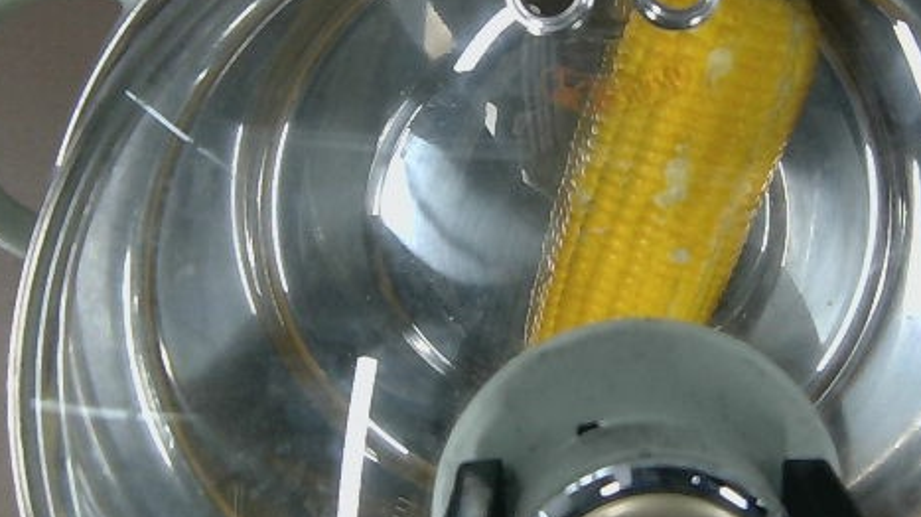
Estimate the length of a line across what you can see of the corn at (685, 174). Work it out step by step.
Real size ≈ 5.2 cm
Opposite edges: (577, 127), (757, 205)
Size in the image = √((757 − 577)² + (205 − 127)²) = 196 px
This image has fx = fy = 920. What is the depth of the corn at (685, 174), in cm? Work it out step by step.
Distance = focal length × real size ÷ size in the image = 920 × 5.2 ÷ 196 = 24.4 cm
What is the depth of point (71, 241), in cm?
18.6
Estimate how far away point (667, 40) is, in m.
0.225
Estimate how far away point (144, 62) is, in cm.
18.1
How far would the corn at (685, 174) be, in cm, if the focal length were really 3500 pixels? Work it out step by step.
Distance = focal length × real size ÷ size in the image = 3500 × 5.2 ÷ 196 = 92.9 cm
